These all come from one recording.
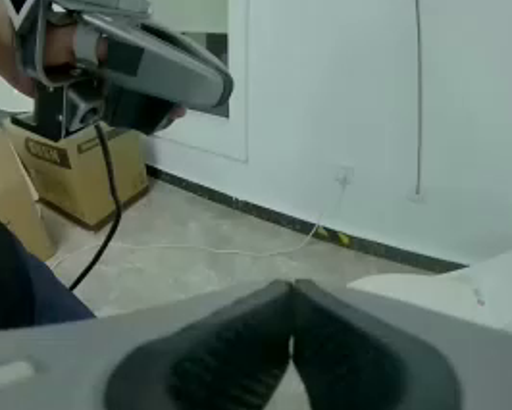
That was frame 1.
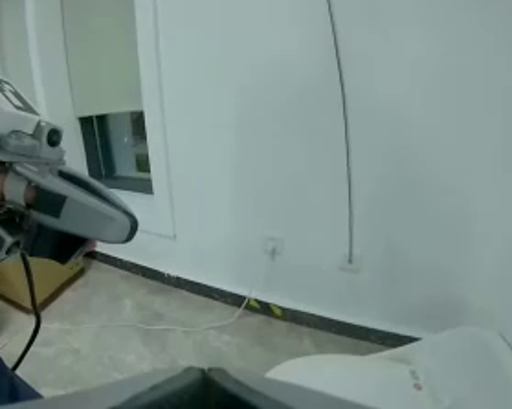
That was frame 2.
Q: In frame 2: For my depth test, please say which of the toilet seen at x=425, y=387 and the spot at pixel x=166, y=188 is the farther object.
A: the spot at pixel x=166, y=188
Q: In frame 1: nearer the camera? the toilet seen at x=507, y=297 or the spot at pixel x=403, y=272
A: the toilet seen at x=507, y=297
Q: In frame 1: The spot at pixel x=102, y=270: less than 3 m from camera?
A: yes
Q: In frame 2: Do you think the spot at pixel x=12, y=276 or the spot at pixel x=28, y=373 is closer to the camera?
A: the spot at pixel x=28, y=373
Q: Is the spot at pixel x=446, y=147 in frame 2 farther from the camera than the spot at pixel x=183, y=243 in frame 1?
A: no
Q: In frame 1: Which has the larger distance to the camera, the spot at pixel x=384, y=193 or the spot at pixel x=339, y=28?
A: the spot at pixel x=384, y=193
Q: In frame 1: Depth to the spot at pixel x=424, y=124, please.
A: 1.01 m
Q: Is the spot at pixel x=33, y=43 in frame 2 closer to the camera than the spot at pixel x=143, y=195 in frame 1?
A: yes
